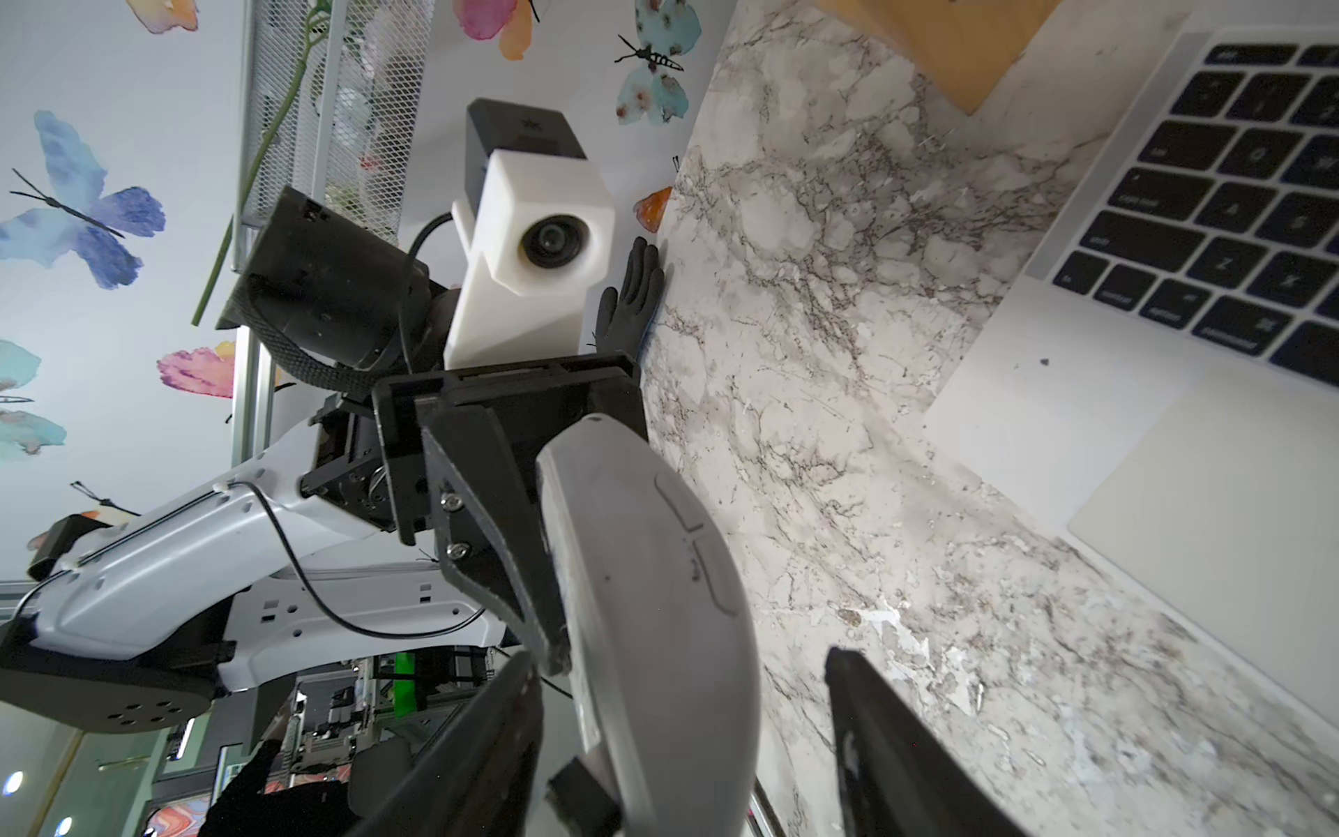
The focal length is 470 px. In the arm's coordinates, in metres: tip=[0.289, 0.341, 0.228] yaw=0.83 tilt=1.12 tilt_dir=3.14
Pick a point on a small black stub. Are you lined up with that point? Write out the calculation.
Small black stub: pixel (580, 797)
Going straight down, the gripper lands at: (698, 687)
Error right in the image ≈ -0.006 m
Error up in the image ≈ -0.015 m
Image right, in the arm's axes = (cos(yaw), sin(yaw)) = (cos(0.83), sin(0.83)) = (0.675, 0.738)
Image up, in the arm's axes = (-sin(yaw), cos(yaw)) = (-0.738, 0.675)
Move = error right · image right + error up · image up = -0.006 · (0.675, 0.738) + (-0.015) · (-0.738, 0.675) = (0.007, -0.015) m
New position = tip + move = (0.289, 0.341) + (0.007, -0.015) = (0.296, 0.326) m
Distance to move = √(0.007² + (-0.015)²) = 0.017 m
Lined up (within 0.02 m)? 0.017 < 0.02, so yes
